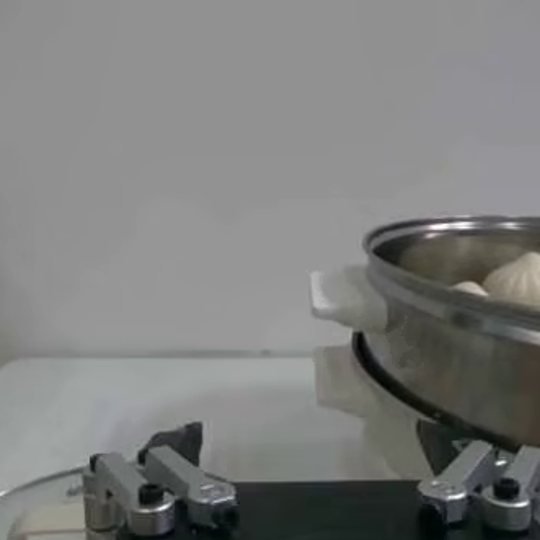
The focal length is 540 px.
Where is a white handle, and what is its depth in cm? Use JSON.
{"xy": [349, 302], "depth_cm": 32.3}
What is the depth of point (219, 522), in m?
0.15
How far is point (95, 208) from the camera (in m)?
0.64
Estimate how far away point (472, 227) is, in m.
0.46
